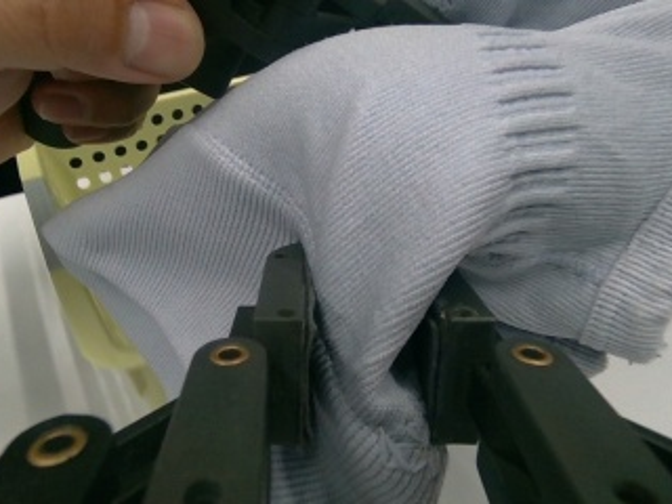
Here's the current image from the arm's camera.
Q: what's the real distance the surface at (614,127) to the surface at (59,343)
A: ~28.1 centimetres
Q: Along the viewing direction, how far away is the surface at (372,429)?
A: ~7.7 centimetres
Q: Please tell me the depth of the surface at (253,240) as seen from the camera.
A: ~9.6 centimetres
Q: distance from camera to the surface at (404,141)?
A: ~7.5 centimetres
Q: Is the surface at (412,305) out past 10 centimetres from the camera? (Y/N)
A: N
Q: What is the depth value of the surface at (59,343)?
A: ~25.5 centimetres
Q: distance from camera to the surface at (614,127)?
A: ~7.9 centimetres
